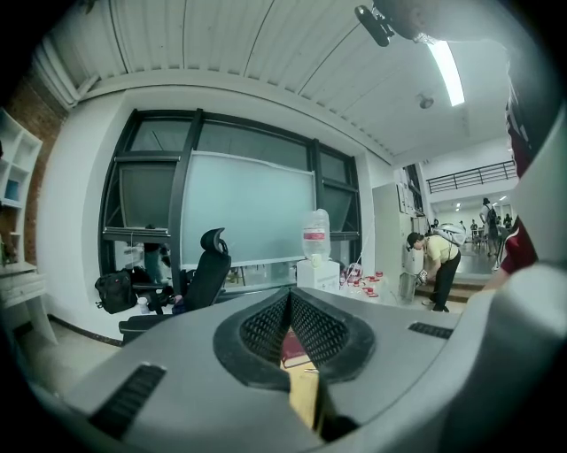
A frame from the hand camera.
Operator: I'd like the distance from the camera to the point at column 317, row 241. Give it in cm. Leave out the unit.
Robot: 112
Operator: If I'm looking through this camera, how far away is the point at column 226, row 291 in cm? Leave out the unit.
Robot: 136
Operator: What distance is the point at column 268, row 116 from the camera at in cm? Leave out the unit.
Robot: 142
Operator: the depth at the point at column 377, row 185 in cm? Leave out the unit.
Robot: 208
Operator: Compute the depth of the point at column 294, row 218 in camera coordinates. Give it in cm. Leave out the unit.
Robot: 172
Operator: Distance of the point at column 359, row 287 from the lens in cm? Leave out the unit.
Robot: 138
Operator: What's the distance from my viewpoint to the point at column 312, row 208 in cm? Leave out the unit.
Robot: 185
